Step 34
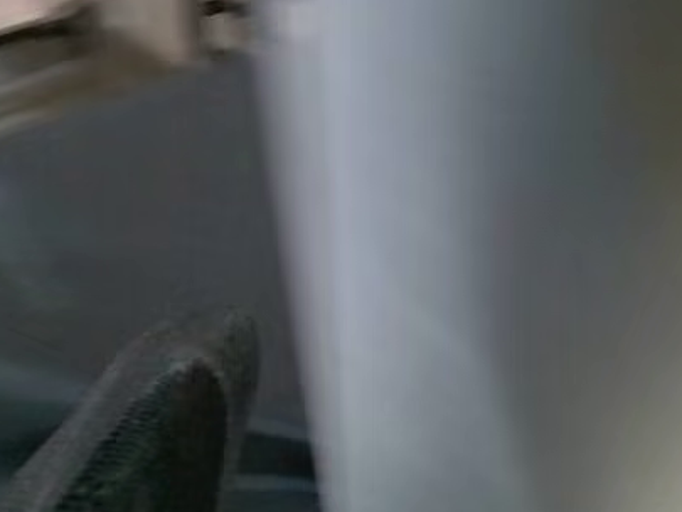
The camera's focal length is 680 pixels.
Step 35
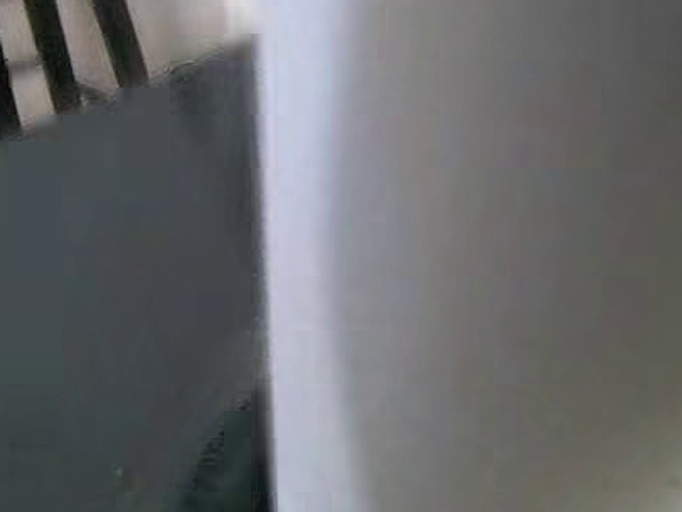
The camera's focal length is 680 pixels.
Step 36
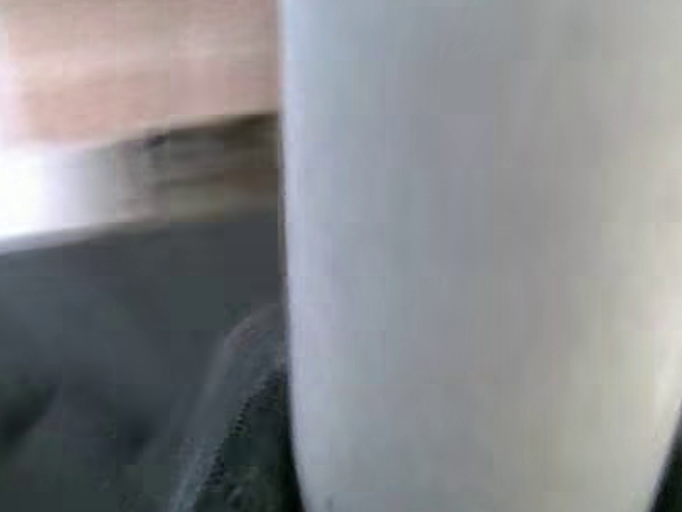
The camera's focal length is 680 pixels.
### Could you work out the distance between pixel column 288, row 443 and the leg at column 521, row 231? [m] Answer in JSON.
{"result_m": 0.031}

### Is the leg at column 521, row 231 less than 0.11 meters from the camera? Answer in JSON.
{"result": true}

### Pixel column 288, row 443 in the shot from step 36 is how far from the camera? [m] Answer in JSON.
{"result_m": 0.065}

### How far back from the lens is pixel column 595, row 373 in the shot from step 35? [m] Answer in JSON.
{"result_m": 0.055}

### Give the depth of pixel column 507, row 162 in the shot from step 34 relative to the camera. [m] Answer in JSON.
{"result_m": 0.065}

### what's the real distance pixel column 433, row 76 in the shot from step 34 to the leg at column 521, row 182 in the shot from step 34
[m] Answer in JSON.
{"result_m": 0.017}

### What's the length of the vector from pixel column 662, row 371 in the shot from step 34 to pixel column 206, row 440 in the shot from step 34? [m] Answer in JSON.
{"result_m": 0.049}

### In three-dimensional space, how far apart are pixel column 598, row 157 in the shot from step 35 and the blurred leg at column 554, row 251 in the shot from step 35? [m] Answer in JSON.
{"result_m": 0.008}

